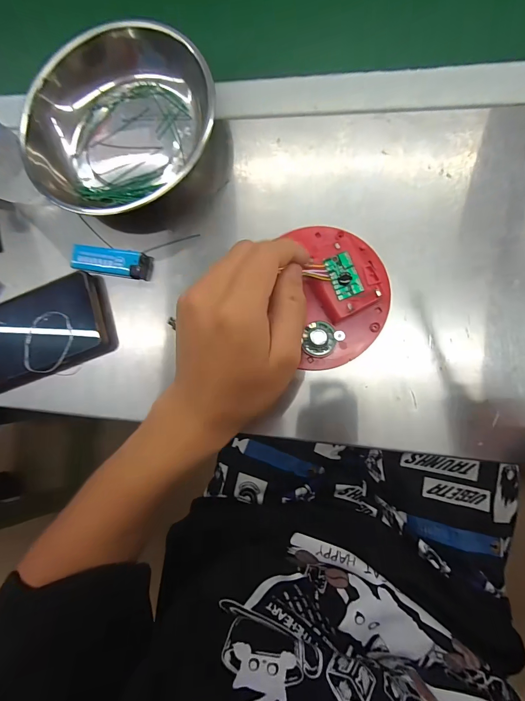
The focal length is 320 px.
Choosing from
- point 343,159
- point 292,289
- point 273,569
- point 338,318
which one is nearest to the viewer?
point 292,289

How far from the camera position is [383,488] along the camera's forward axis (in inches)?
15.06

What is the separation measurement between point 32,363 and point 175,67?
303mm

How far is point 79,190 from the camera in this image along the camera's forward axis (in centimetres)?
32.1

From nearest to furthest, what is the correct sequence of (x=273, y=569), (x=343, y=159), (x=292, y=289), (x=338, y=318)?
(x=292, y=289), (x=338, y=318), (x=343, y=159), (x=273, y=569)

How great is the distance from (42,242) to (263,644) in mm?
457

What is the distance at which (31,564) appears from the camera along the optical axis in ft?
0.843

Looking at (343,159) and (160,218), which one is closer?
(343,159)

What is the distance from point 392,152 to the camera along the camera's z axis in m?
0.288

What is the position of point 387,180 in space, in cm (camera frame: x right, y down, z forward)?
(11.0, -15.0, 28.6)

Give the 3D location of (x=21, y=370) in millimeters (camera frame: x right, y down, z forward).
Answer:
(-228, 19, 308)

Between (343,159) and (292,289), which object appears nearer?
(292,289)

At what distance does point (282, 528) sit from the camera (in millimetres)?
348

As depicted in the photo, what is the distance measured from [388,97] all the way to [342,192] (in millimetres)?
99

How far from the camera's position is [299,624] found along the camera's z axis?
293 millimetres

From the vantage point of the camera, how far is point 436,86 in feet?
0.956

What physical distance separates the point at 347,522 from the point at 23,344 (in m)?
0.373

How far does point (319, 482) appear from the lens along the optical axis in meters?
0.390

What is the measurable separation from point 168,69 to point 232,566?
18.35 inches

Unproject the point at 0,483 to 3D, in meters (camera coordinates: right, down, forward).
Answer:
(-0.906, 0.461, 1.124)

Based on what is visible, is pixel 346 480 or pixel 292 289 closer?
pixel 292 289

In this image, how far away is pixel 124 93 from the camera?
1.102 ft

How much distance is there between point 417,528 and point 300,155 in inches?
15.63
